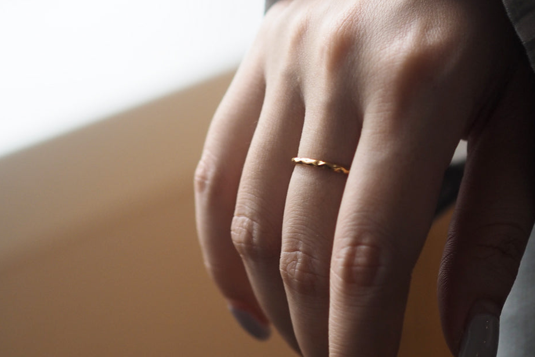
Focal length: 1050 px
The gold ring located at (320,163): less than 20 cm from camera?
No

Pixel (322,216): less than 60 cm from camera?
Yes

Pixel (368,106): less than 46 cm from camera?
Yes

Pixel (503,253): less than 23 cm from camera?
No

